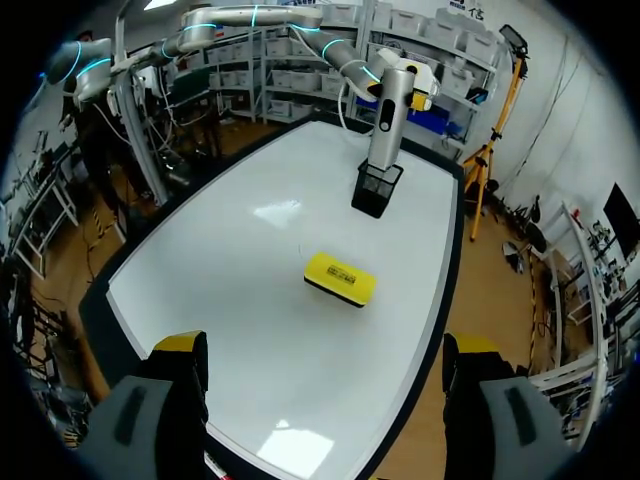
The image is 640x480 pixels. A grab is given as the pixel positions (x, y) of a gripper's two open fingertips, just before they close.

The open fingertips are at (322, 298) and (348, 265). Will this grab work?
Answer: Yes

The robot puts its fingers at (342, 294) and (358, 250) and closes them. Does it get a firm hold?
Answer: No

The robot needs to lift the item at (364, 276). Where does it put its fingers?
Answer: [[336, 308], [345, 260]]

